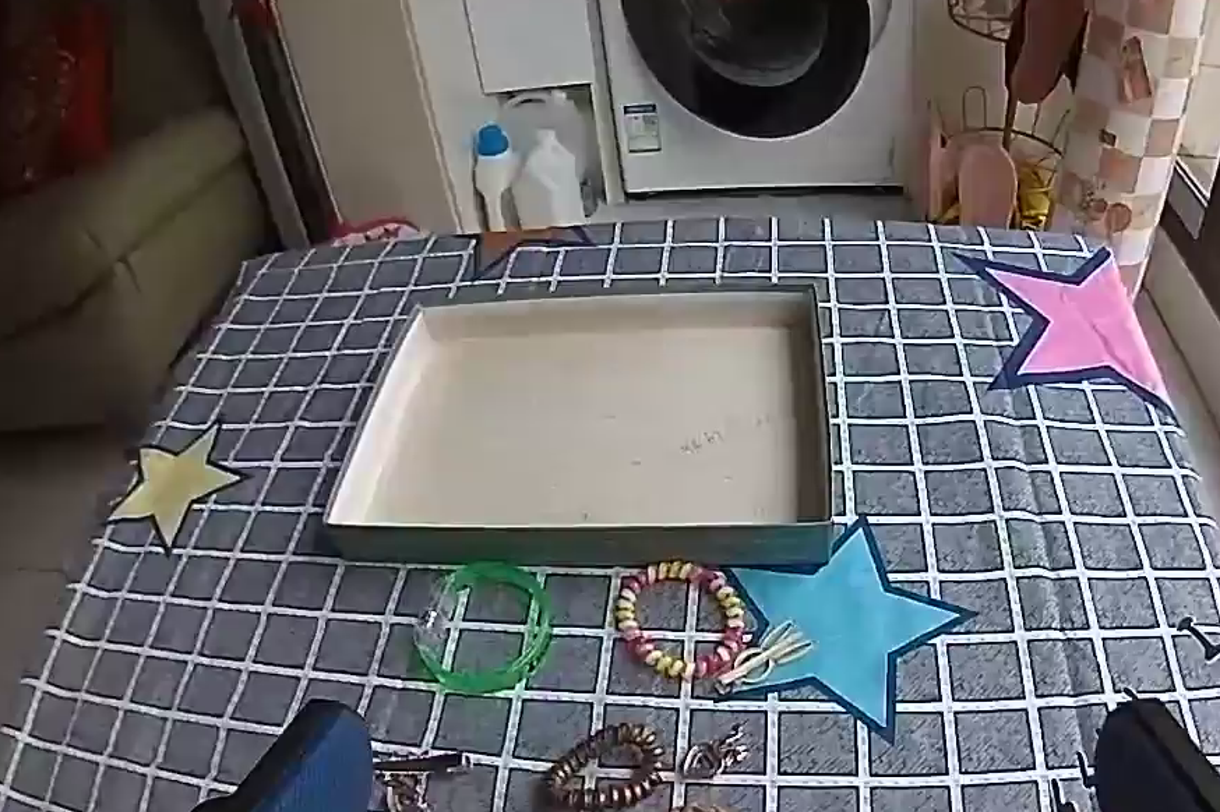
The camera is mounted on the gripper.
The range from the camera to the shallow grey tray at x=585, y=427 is 53.7 cm.
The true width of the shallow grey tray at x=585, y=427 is 30.2 cm.
